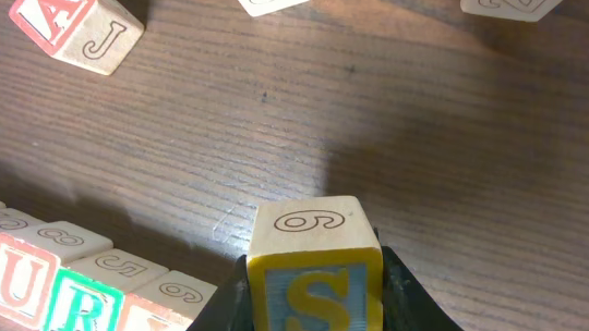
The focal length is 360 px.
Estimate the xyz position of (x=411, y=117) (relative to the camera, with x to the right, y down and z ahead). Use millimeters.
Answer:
(47, -19, 138)

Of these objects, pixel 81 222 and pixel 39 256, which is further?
pixel 81 222

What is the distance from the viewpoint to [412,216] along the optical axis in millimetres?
138

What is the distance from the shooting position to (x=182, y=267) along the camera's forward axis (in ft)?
0.52

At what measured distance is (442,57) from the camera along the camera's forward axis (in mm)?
136

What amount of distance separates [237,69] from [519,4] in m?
0.11

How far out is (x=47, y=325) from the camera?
137 millimetres

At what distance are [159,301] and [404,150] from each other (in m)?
0.11

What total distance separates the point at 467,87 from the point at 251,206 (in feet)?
0.33

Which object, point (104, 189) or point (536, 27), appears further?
point (104, 189)

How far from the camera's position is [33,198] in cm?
17.5

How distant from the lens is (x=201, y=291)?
0.15 metres

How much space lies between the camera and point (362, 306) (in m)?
0.08

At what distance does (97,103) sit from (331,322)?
149 mm

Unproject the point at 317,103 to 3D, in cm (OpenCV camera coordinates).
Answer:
(1.0, -2.6, 14.6)

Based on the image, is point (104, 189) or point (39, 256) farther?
point (104, 189)

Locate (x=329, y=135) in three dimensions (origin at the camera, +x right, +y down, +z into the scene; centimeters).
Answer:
(1.5, -1.2, 14.5)

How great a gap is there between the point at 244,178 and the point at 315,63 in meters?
0.06

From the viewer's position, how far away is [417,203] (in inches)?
5.43

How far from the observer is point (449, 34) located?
0.14m

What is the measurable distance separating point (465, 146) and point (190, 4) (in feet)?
0.43
